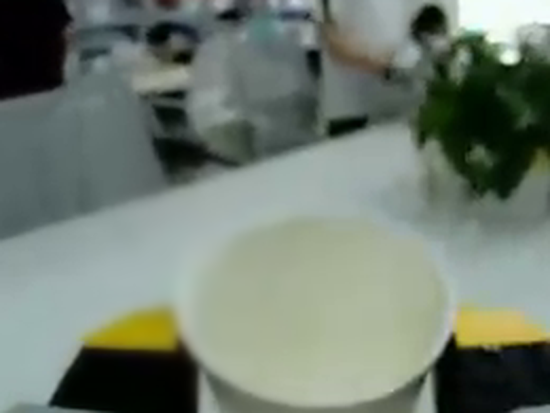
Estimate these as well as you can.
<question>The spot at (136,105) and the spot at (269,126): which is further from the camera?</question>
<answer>The spot at (269,126).</answer>
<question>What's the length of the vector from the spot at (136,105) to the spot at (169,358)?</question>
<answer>0.94 m.</answer>
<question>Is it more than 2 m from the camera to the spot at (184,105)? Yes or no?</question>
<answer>Yes.</answer>
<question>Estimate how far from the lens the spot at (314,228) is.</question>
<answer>0.12 m.</answer>
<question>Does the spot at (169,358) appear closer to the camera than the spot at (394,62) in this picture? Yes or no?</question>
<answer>Yes.</answer>
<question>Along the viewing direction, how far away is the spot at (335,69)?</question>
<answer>1.42 m.</answer>
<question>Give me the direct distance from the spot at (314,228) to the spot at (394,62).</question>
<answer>1.28 m.</answer>
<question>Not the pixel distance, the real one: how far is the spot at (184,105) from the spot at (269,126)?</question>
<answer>0.78 m.</answer>
